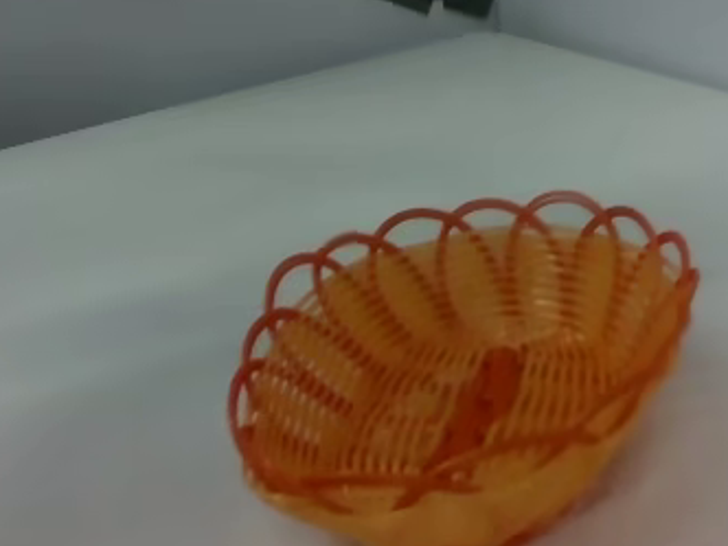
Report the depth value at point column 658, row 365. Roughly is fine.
0.37 metres.
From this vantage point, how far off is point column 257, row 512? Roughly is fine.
0.43 metres.
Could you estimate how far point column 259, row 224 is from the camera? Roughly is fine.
0.68 metres.
